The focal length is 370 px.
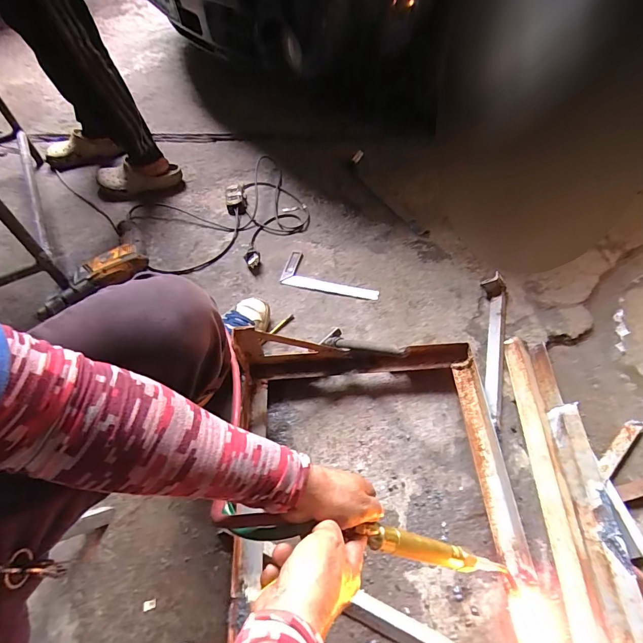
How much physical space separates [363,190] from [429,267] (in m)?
0.340

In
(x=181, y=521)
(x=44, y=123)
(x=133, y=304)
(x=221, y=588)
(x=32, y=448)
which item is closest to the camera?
(x=32, y=448)

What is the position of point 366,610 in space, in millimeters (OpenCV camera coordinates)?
(70, 444, 569)

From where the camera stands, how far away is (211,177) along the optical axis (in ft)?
4.062

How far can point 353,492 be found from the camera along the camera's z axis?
379 mm

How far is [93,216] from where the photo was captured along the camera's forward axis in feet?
3.782

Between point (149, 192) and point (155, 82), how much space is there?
37.24 inches

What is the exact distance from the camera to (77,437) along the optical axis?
254 mm

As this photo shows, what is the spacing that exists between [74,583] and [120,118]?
1.120 m

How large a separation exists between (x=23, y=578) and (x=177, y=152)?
1.394 meters

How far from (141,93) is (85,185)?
2.261 feet

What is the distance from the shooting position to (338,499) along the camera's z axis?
0.363 m

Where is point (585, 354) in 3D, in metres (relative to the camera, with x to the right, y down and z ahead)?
(0.612, 0.077, 0.859)

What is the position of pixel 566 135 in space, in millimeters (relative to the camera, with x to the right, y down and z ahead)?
(780, -593, 1180)

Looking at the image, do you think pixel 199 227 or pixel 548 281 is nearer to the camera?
pixel 548 281

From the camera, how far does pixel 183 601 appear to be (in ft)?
1.895

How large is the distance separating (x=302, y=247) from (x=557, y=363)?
2.251 ft

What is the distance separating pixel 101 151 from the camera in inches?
51.17

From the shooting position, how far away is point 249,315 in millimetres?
841

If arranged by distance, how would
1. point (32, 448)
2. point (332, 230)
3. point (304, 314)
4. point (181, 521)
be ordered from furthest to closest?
point (332, 230), point (304, 314), point (181, 521), point (32, 448)

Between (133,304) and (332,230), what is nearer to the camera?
(133,304)

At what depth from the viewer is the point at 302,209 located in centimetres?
111.6

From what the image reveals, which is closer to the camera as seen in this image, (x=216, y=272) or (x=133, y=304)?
(x=133, y=304)
